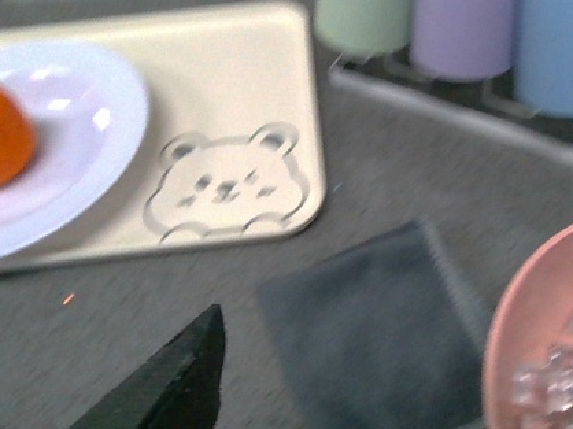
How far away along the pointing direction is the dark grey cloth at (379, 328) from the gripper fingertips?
About 16.5 cm.
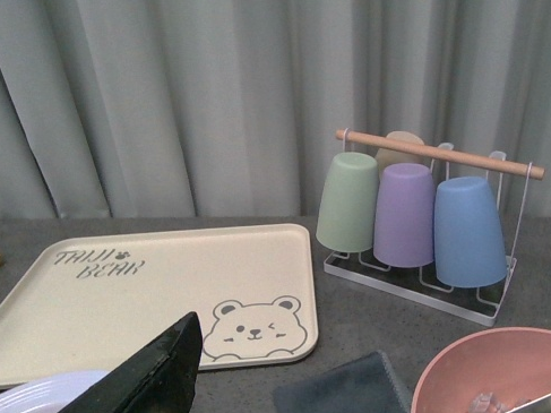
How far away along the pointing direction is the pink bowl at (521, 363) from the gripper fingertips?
About 20.0 cm.
